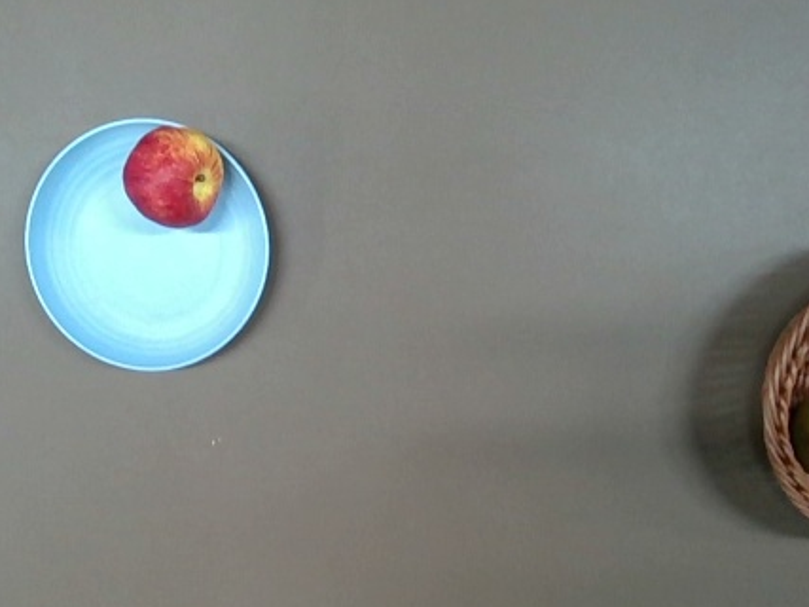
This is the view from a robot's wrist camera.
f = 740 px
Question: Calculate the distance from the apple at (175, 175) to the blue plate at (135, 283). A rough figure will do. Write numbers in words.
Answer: Eleven centimetres.

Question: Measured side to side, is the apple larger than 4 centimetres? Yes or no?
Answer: Yes.

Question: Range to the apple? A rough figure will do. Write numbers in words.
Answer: Fifty-three centimetres.

